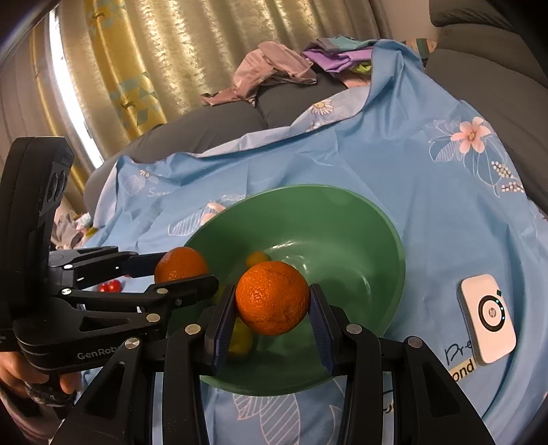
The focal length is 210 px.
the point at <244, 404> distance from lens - 13.9 cm
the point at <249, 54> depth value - 49.5 cm
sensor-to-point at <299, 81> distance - 49.2 cm
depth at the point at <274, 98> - 52.5 cm
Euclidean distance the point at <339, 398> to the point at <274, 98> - 66.7 cm
